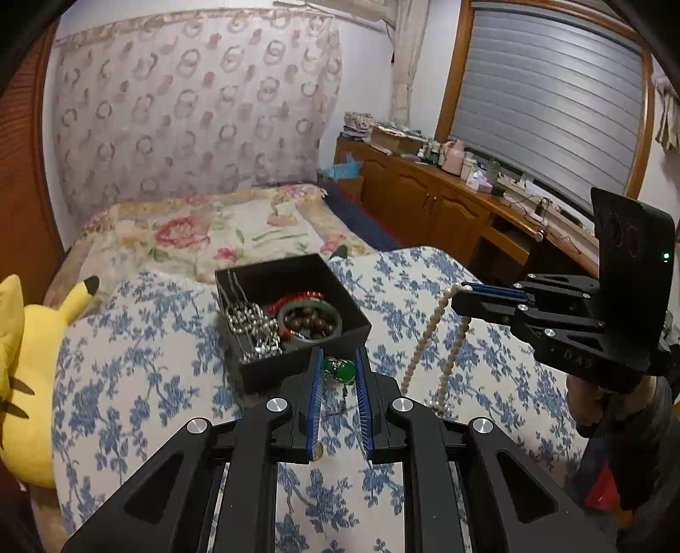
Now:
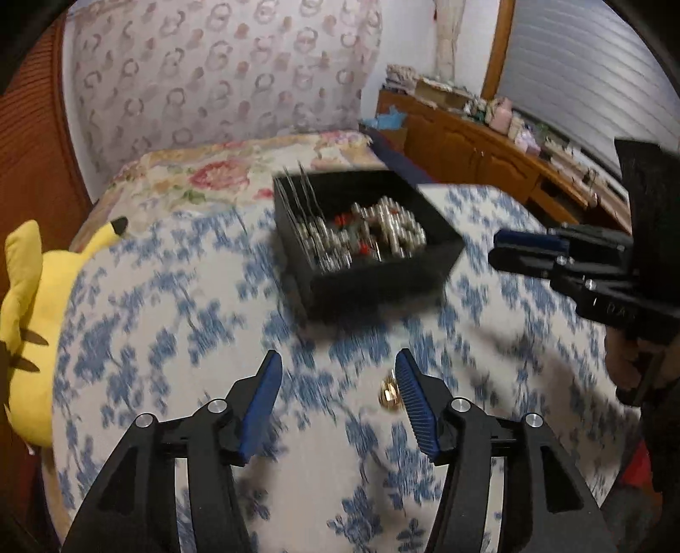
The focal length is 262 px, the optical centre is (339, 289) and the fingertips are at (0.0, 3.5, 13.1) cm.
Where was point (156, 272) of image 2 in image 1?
[128, 348]
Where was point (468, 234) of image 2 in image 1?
[392, 303]
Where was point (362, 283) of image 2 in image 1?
[283, 366]
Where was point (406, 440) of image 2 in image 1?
[322, 481]
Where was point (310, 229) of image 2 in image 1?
[247, 316]
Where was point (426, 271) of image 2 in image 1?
[341, 350]
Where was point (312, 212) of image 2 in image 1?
[248, 301]
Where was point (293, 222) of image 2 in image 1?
[230, 313]
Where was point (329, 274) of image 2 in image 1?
[252, 362]
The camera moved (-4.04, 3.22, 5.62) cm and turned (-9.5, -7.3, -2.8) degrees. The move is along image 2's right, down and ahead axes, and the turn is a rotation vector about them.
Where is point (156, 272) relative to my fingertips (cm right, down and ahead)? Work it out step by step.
Match in image 1: (128, 348)
Lens distortion: too large to triangulate
Depth by eye ≈ 20.6 cm
Right of the camera ≈ -17.6 cm
Down from the camera ≈ -1.6 cm
From the fingertips = (right, down, depth) - fingertips = (-17.6, -1.6, 20.6) - (0.0, 3.5, 13.1) = (-17.6, -5.1, 7.5) cm
Between the fingers? no
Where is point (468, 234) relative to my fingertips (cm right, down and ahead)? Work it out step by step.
Match in image 1: (392, 303)
Lens distortion: too large to triangulate
Depth by eye ≈ 29.3 cm
Right of the camera ≈ 16.1 cm
Down from the camera ≈ -6.8 cm
From the fingertips = (right, down, depth) - fingertips = (16.1, -6.8, 29.3) - (0.0, 3.5, 13.1) = (16.1, -10.3, 16.2) cm
Between the fingers? no
